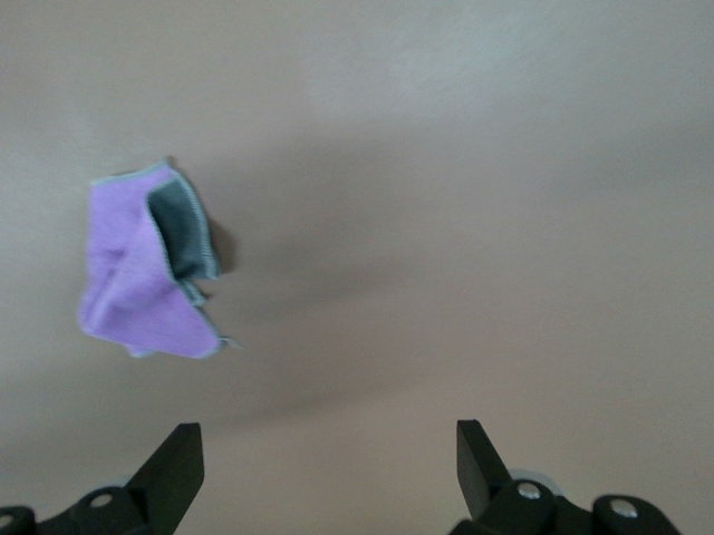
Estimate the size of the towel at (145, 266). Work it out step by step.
Physical size: about 18.4 cm
Endpoints: (137, 172), (154, 351)
Size in pixels = sqrt((154 - 137)^2 + (351 - 172)^2) = 180 px
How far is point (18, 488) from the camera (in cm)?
54.8
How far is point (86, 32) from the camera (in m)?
0.365
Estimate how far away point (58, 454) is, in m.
0.528
